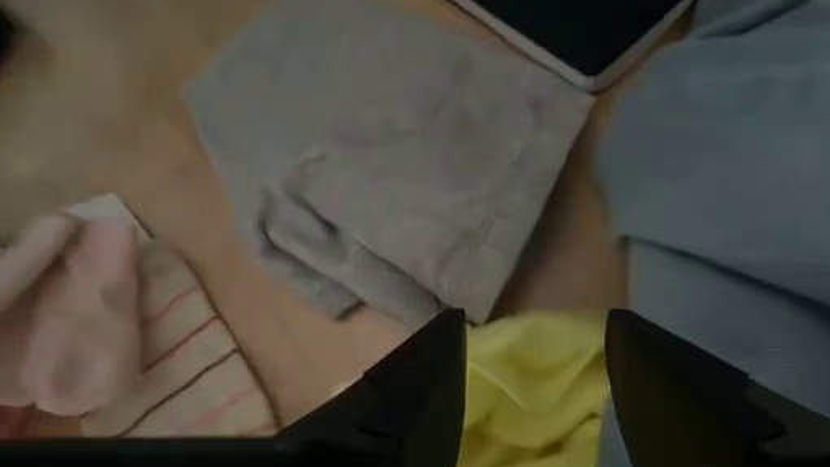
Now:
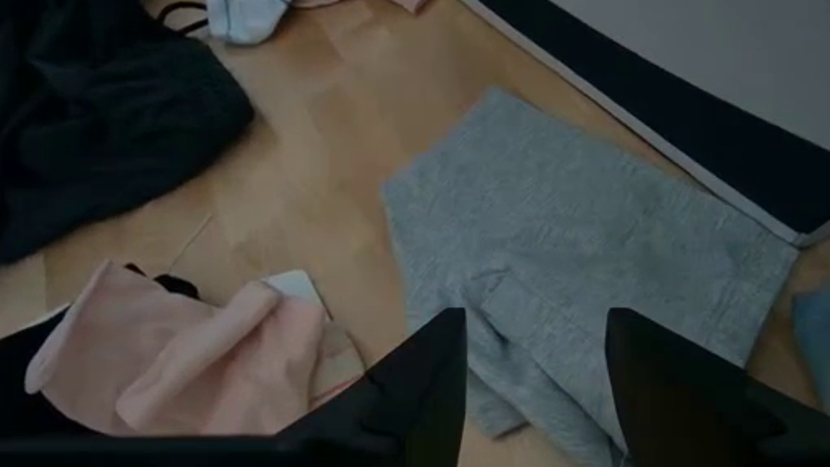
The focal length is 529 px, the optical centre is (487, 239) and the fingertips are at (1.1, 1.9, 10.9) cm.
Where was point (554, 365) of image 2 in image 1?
[375, 239]
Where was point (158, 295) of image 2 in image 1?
out of view
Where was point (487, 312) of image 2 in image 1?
[309, 200]
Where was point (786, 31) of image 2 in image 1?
out of view
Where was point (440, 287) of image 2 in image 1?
[260, 184]
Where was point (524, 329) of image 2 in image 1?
[345, 210]
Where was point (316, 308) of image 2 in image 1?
[127, 228]
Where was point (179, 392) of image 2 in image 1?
out of view
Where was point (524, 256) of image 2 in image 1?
[341, 140]
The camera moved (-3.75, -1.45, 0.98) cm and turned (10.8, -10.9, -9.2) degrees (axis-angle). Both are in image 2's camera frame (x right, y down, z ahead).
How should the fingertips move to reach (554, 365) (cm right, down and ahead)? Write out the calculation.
In image 1: (375, 239)
Lens distortion: small
Corrected for the turn = (375, 239) rotated by (-10.8, 10.9, 9.2) degrees = (470, 329)
Disparity in x = 470 − 554 = -84 px
Pixels from centre = 470 − 487 = -17 px
Depth = (focal length × move right − pixels from centre × move ahead) / disparity = (529 × (-3.75) − (-17) × 0.98) / (-84) = (-1983.75 − (-16.66)) / (-84) = -1967.09 / (-84) = 23.4 cm
Right of the camera = (x − centre x) × depth / focal length = (554 − 487) × 23.4 / 529 = 3.0 cm
Down from the camera = (y − centre y) × depth / focal length = (365 − 239) × 23.4 / 529 = 5.6 cm
From the fingertips = (right, down, depth) − fingertips = (3.0, 5.6, 23.4) − (1.1, 1.9, 10.9) = (1.9, 3.7, 12.5) cm
Between the fingers? no
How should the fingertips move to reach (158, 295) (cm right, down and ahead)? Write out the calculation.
In image 1: out of view, so can't triangulate
Depth by eye ≈ 28.0 cm
Right of the camera ≈ -17.6 cm
Down from the camera ≈ 3.0 cm
From the fingertips = (right, down, depth) − fingertips = (-17.6, 3.0, 28.0) − (1.1, 1.9, 10.9) = (-18.7, 1.1, 17.1) cm
Between the fingers? no
